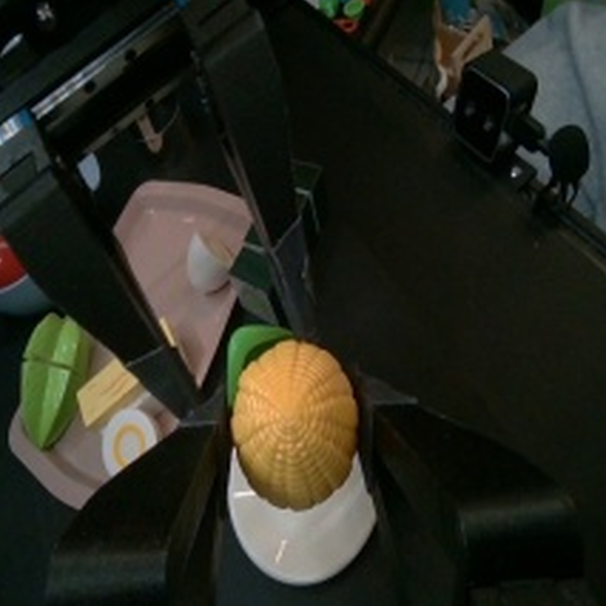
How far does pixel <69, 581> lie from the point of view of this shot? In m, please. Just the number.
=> 0.066
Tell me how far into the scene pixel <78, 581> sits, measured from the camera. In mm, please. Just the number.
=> 66
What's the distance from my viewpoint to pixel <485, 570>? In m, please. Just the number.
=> 0.072
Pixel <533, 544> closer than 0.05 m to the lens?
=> no
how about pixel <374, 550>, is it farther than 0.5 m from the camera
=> no
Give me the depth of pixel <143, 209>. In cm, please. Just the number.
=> 41.3
